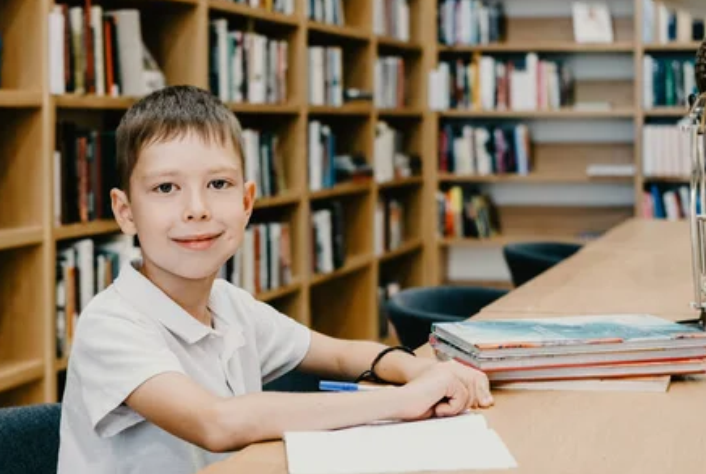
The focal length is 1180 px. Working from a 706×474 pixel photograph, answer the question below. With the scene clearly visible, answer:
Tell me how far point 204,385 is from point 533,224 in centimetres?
483

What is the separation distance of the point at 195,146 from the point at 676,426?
675 millimetres

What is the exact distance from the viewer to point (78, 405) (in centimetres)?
139

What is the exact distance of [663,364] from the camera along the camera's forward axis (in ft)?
5.16

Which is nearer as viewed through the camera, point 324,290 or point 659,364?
point 659,364

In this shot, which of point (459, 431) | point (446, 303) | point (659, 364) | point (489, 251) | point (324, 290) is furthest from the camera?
point (489, 251)

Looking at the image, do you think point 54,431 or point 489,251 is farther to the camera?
point 489,251

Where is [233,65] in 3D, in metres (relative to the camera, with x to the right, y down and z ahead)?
(-0.39, -0.56, 3.83)

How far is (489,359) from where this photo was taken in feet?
5.02

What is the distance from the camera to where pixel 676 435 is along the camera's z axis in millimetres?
1303

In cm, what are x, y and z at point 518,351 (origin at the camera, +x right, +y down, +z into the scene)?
(21, 15, 154)

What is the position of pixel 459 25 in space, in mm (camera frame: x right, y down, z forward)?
(536, -1072, 5974)

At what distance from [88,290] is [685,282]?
56.8 inches

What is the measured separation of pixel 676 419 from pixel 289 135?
10.3 feet

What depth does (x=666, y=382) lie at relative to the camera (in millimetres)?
1548

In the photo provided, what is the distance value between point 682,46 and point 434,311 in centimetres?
336

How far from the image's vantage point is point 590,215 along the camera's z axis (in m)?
6.12

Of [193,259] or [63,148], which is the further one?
[63,148]

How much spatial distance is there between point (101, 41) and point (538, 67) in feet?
10.7

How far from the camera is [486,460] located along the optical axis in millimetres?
1189

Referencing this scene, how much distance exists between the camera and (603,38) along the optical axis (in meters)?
5.91

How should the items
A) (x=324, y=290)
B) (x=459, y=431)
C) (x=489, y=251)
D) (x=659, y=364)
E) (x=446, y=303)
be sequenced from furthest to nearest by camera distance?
(x=489, y=251) > (x=324, y=290) > (x=446, y=303) > (x=659, y=364) > (x=459, y=431)

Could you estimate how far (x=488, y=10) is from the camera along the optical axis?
5.94 meters
